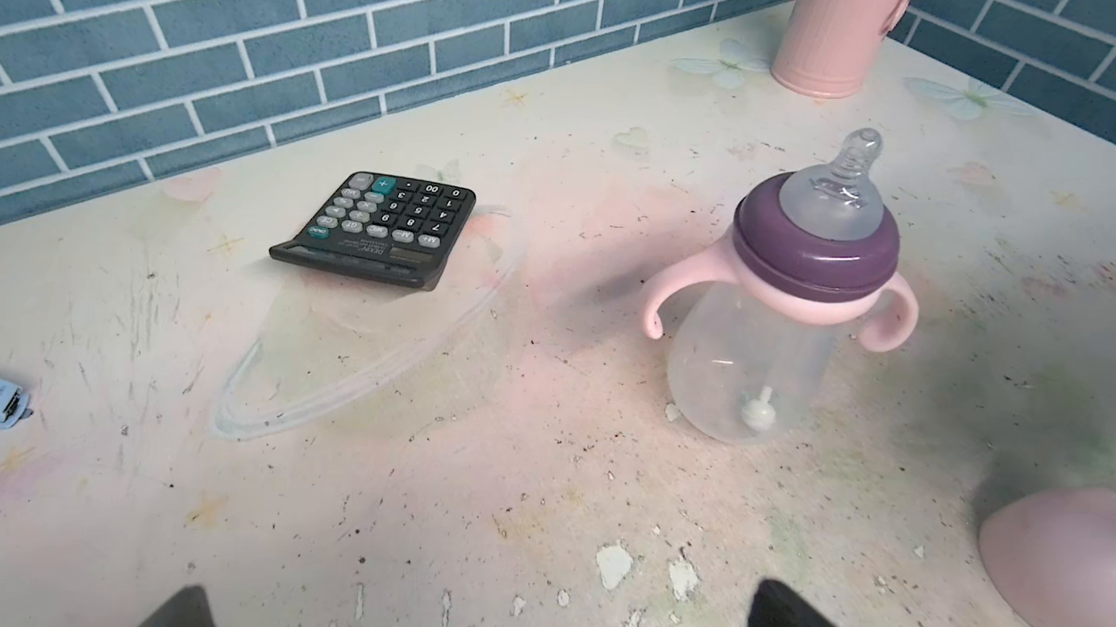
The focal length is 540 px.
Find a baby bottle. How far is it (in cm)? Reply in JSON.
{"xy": [800, 263], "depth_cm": 23.2}
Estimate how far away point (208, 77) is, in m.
0.50
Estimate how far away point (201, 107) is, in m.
0.51
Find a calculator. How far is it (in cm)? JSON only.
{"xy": [381, 233], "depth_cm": 41.7}
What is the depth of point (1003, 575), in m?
0.27
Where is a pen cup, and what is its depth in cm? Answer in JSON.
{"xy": [848, 8], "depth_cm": 51.5}
